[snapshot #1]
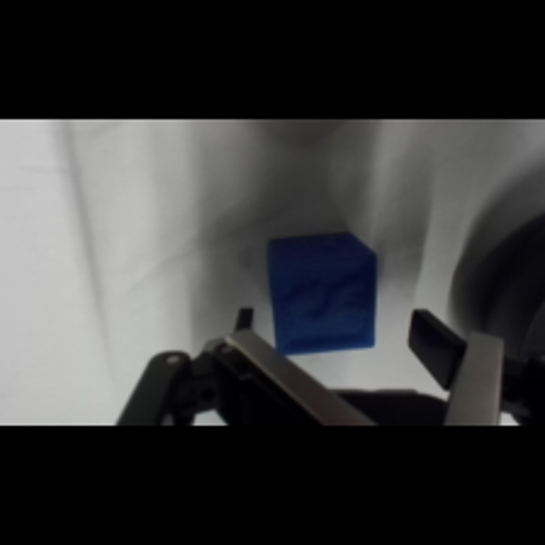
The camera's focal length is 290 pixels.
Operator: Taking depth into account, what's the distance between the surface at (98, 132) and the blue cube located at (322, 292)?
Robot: 15.8 centimetres or so.
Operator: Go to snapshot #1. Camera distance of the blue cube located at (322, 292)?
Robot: 15.8 centimetres, roughly.
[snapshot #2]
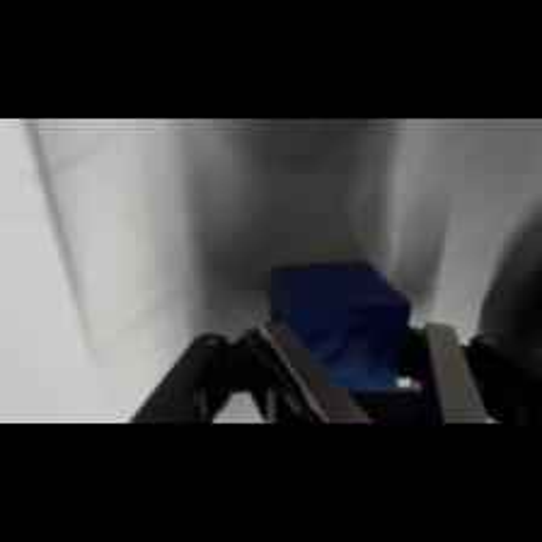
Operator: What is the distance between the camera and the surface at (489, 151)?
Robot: Estimated at 14.5 centimetres.
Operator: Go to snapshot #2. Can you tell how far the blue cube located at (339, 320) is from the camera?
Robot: Approximately 11.9 centimetres.
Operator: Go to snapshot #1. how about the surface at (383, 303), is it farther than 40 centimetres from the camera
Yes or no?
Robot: No.
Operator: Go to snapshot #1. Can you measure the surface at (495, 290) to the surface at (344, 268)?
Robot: 12.7 centimetres or so.
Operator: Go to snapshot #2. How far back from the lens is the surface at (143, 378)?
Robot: 18.9 centimetres.
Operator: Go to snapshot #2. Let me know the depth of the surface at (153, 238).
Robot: About 15.8 centimetres from the camera.
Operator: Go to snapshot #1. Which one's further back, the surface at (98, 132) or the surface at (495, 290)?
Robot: The surface at (495, 290) sits farther back.
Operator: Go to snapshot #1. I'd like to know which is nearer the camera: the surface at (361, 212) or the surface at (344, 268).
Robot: The surface at (344, 268) is closest.
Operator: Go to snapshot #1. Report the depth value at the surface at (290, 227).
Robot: Roughly 19.2 centimetres from the viewpoint.
